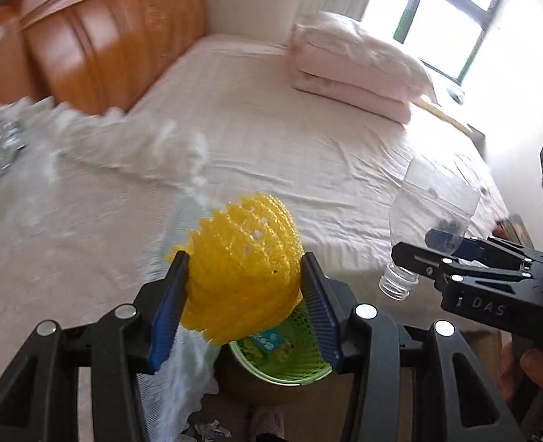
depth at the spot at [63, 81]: 44.9 cm
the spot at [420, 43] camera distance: 192.6 cm
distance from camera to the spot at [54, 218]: 23.5 cm
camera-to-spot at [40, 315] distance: 17.7 cm
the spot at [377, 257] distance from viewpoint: 71.1 cm
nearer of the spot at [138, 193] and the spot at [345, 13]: The spot at [138, 193]
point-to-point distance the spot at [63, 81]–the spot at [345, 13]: 203.5 cm
